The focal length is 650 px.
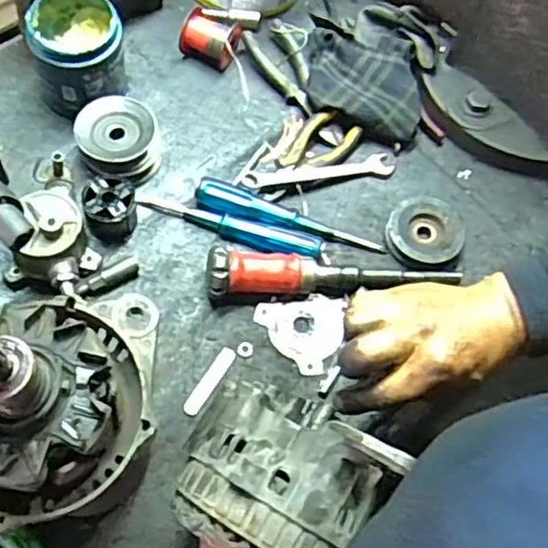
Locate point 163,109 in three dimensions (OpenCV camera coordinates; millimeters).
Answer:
(-124, -184, 719)

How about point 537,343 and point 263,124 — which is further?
point 263,124

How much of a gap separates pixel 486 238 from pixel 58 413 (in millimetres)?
480

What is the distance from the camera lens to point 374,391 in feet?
1.485

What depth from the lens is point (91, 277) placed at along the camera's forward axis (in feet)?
1.983

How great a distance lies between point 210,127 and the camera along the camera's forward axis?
0.710 metres

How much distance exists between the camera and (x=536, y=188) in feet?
2.323

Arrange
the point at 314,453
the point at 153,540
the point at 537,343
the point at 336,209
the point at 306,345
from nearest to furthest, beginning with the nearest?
the point at 314,453 → the point at 537,343 → the point at 153,540 → the point at 306,345 → the point at 336,209

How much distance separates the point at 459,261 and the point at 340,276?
0.126 meters

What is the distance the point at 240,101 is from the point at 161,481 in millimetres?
412

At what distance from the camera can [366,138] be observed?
72.1 centimetres

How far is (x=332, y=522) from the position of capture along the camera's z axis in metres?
0.423

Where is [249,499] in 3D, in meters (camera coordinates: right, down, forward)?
(-0.016, 0.142, 0.418)

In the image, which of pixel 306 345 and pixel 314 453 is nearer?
pixel 314 453

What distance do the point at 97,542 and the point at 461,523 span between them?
331 millimetres

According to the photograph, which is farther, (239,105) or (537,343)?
(239,105)

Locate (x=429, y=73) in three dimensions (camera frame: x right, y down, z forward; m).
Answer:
(0.170, -0.223, 0.730)

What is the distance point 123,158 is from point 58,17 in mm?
170

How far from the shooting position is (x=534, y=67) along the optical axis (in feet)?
2.163

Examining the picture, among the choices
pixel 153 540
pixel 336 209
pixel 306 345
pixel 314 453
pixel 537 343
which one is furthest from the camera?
pixel 336 209

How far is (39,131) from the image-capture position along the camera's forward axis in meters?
0.687

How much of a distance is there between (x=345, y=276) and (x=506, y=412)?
0.266 metres

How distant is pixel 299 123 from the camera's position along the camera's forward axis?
704mm
